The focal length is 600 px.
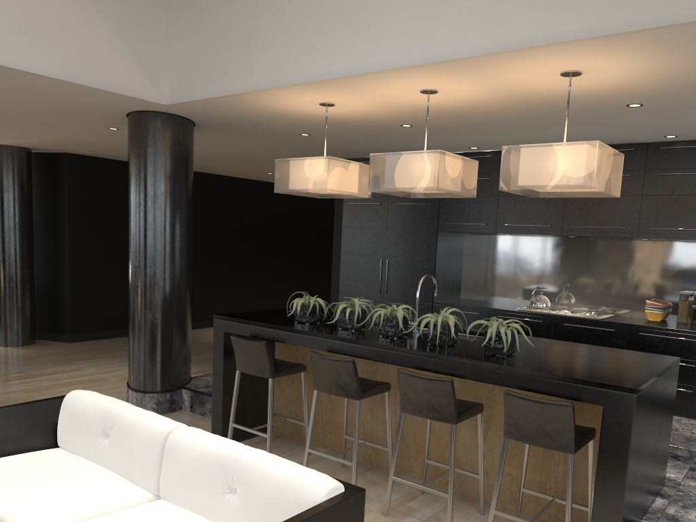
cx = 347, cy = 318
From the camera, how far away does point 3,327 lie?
830cm

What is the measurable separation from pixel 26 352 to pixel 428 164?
657 cm

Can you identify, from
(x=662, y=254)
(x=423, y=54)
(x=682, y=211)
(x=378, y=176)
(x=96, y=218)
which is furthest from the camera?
(x=96, y=218)

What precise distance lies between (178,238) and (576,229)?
12.7ft

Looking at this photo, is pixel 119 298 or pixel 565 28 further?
pixel 119 298

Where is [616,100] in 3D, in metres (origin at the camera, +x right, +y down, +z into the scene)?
(1.83, -1.49, 4.09)

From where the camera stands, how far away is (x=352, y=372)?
3.84 m

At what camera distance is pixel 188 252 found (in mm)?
5737

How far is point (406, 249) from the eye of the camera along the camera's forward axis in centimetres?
725

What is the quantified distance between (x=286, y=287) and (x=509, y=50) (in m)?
9.48

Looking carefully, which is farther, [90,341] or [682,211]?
[90,341]

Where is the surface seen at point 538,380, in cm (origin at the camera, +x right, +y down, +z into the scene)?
(101, 33, 318)

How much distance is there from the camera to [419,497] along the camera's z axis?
4.06m

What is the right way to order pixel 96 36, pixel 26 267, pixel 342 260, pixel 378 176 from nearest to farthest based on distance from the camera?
pixel 378 176 < pixel 96 36 < pixel 342 260 < pixel 26 267

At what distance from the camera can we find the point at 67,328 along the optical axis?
8.82 m

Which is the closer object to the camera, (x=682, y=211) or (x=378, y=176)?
(x=378, y=176)

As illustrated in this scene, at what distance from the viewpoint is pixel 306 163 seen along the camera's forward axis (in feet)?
14.6

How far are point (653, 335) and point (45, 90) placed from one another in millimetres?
5628

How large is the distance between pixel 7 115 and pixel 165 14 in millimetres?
2124

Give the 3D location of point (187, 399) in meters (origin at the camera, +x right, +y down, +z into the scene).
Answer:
(-1.54, 0.78, 5.75)

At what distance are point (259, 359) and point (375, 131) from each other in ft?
8.64

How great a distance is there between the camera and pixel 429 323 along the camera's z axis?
3834 mm

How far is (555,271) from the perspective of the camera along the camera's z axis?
6.86 meters
